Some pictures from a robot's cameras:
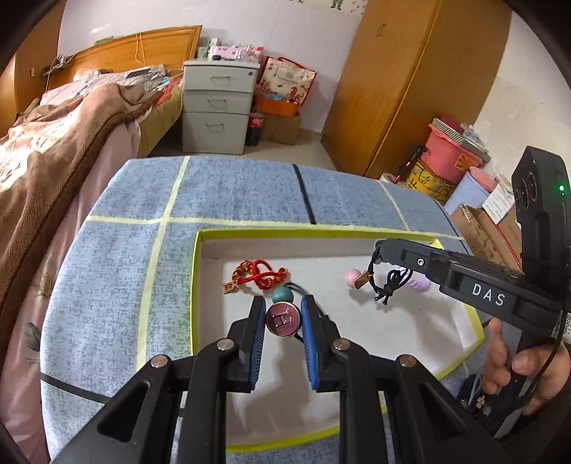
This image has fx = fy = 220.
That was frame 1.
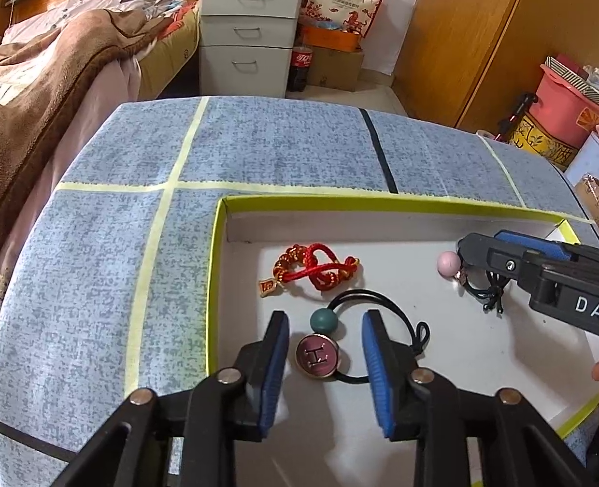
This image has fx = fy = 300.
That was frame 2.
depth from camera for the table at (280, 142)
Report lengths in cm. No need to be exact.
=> 22 cm.
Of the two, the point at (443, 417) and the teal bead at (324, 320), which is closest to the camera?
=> The point at (443, 417).
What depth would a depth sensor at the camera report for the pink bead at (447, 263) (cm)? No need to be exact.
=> 16 cm.
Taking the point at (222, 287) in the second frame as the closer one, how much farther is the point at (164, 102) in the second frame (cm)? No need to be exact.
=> 10 cm.
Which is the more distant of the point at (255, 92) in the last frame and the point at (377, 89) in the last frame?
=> The point at (377, 89) in the last frame.
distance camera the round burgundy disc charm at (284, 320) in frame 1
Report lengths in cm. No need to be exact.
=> 11 cm.
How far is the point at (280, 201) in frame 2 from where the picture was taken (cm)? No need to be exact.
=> 15 cm.
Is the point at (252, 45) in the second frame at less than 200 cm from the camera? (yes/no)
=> Yes.
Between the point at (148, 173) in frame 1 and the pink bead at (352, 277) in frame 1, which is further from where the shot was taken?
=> The point at (148, 173) in frame 1.
